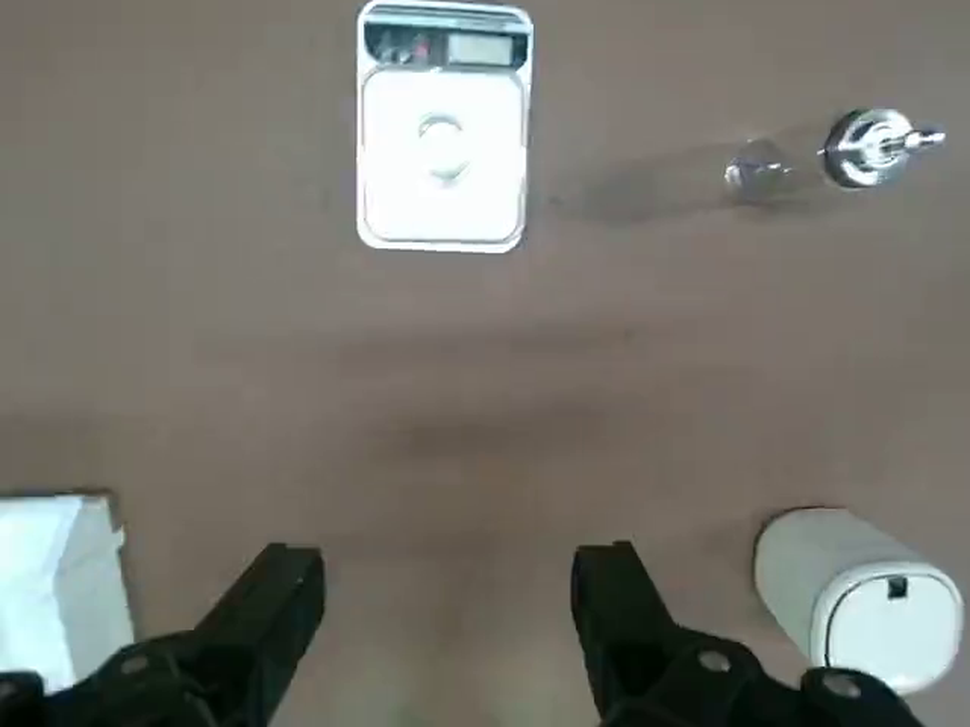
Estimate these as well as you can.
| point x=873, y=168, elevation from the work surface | 16 centimeters |
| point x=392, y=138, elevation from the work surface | 3 centimeters |
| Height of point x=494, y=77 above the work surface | 3 centimeters |
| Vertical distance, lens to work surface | 57 centimeters |
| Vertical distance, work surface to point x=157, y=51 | 0 centimeters |
